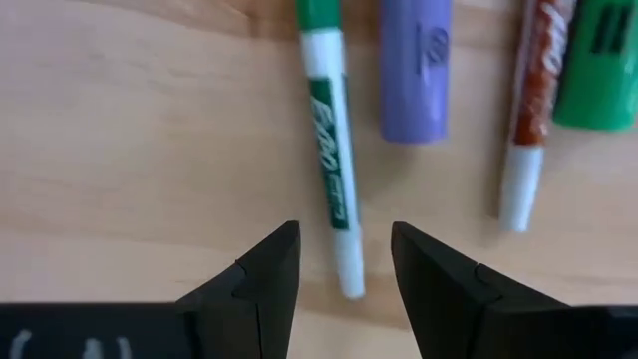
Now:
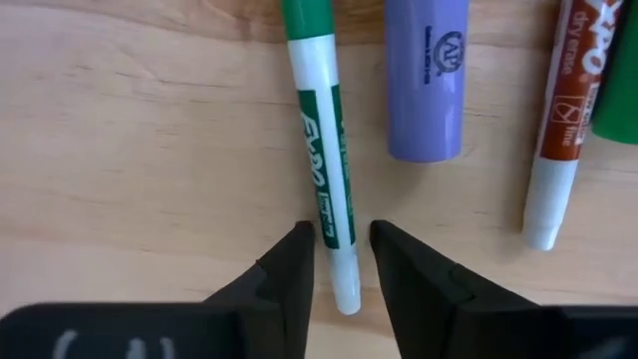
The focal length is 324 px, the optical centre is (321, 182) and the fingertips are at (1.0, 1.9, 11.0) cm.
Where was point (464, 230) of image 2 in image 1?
[449, 213]
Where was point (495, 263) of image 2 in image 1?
[478, 244]
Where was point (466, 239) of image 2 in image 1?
[450, 221]
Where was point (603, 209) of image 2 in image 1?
[565, 193]
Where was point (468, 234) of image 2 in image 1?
[452, 217]
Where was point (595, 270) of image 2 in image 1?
[561, 249]
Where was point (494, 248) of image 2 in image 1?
[476, 231]
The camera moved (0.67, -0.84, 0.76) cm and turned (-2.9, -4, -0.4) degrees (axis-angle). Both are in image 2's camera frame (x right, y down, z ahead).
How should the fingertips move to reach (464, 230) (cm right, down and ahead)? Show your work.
Same point in image 1: (449, 213)
Lens distortion: small
With the camera's turn undone = (449, 213) rotated by (2.9, 4, 0.4) degrees = (475, 198)
Disparity in y = 198 − 230 = -32 px
Pixels from centre = 198 − 182 = 16 px
Depth = (focal length × move down − pixels from centre × move ahead) ÷ disparity = (324 × (-0.84) − 16 × 0.76) ÷ (-32) = (-272.16 − 12.16) ÷ (-32) = -284.32 ÷ (-32) = 8.9 cm
Right of the camera = (x − centre x) × depth ÷ focal length = (464 − 321) × 8.9 ÷ 324 = 3.9 cm
Down from the camera = (y − centre y) × depth ÷ focal length = (230 − 182) × 8.9 ÷ 324 = 1.3 cm
From the fingertips = (right, down, depth) − fingertips = (3.9, 1.3, 8.9) − (1.0, 1.9, 11.0) = (2.9, -0.6, -2.1) cm
Is that point where the fingertips would close? maybe
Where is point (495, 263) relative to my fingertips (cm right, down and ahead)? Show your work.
Same point in image 1: (478, 244)
Lens distortion: small
With the camera's turn undone = (478, 244) rotated by (2.9, 4, 0.4) degrees = (505, 230)
Disparity in y = 230 − 263 = -33 px
Pixels from centre = 230 − 182 = 48 px
Depth = (focal length × move down − pixels from centre × move ahead) ÷ disparity = (324 × (-0.84) − 48 × 0.76) ÷ (-33) = (-272.16 − 36.48) ÷ (-33) = -308.64 ÷ (-33) = 9.4 cm
Right of the camera = (x − centre x) × depth ÷ focal length = (495 − 321) × 9.4 ÷ 324 = 5.0 cm
Down from the camera = (y − centre y) × depth ÷ focal length = (263 − 182) × 9.4 ÷ 324 = 2.4 cm
From the fingertips = (right, down, depth) − fingertips = (5.0, 2.4, 9.4) − (1.0, 1.9, 11.0) = (4.0, 0.5, -1.6) cm
Is that point where the fingertips would close? maybe
